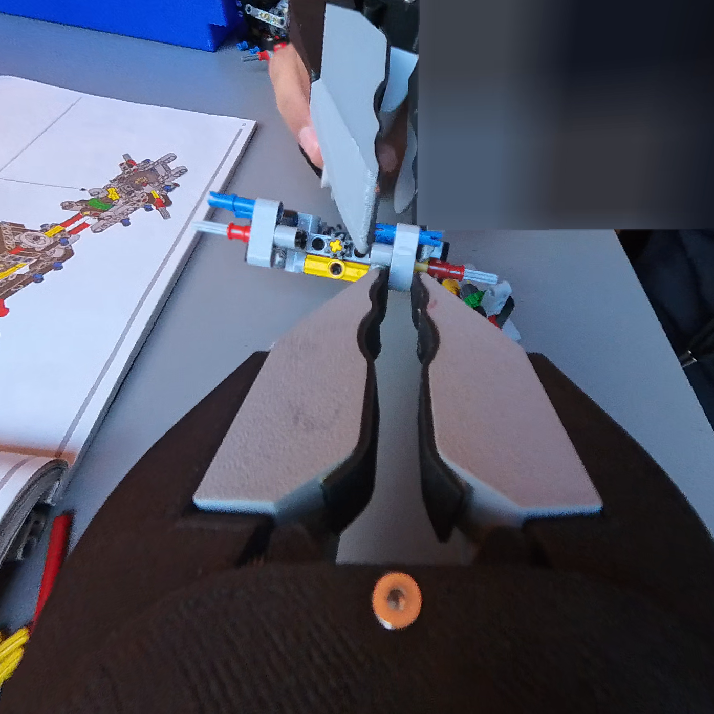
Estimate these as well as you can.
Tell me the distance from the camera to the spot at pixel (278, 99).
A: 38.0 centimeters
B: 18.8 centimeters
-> B
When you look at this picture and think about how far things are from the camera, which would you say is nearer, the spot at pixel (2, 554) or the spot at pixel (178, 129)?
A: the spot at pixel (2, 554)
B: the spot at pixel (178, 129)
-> A
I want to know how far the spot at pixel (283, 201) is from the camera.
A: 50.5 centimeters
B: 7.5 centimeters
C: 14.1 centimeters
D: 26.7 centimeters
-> D
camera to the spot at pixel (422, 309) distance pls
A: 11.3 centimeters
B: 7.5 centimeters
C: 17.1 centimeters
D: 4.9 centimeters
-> A
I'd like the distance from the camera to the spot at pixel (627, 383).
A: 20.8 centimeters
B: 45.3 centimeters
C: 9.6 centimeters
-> A
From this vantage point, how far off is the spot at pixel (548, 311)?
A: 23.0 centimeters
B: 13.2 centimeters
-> A
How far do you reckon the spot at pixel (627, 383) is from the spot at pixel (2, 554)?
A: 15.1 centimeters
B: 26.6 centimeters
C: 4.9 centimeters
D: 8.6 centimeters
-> B
